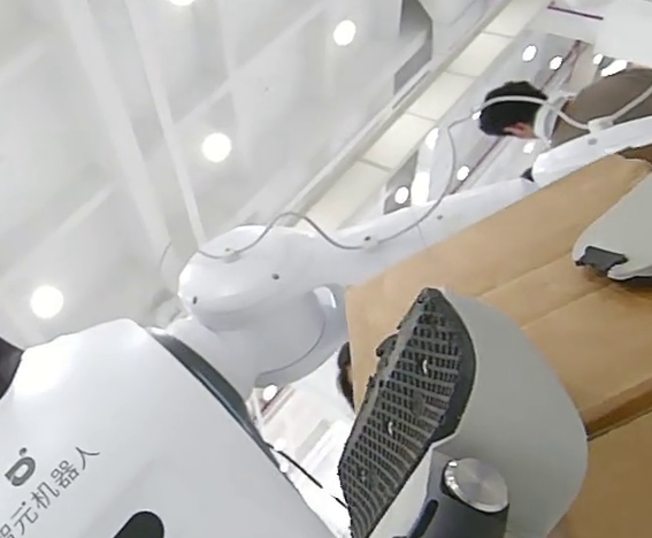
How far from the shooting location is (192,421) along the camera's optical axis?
34.0cm

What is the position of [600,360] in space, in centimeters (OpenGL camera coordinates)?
(4.1, -1.5, -9.8)

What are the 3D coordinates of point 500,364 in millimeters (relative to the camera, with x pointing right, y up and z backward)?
(23, -14, -87)

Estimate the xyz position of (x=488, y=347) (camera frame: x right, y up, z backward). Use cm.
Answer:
(2.2, -1.2, -8.9)

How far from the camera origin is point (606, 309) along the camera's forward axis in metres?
0.109

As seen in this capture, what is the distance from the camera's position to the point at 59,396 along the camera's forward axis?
0.336m

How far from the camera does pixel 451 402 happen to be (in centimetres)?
8.7

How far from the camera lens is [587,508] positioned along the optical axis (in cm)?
9.2

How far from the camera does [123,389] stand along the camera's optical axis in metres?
0.342

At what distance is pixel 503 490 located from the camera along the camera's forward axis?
0.253 ft

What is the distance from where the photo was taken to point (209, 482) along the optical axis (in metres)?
0.326

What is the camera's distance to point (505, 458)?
81 mm
